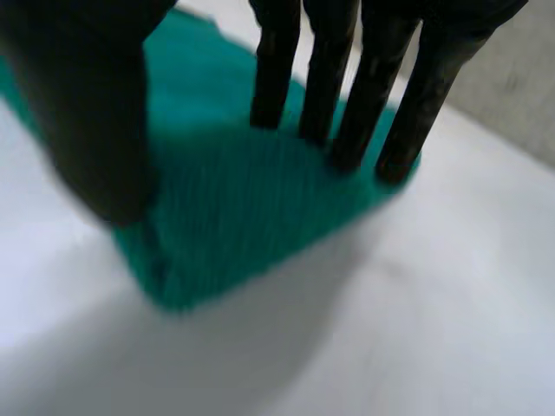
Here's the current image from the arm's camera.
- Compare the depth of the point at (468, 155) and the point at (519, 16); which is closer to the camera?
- The point at (468, 155).
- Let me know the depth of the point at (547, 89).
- 50.2 cm.
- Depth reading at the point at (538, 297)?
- 22.9 cm.
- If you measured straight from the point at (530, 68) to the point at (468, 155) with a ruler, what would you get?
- 21.0 cm.
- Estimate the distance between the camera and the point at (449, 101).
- 58.1 cm.
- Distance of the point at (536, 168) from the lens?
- 51.4 cm.
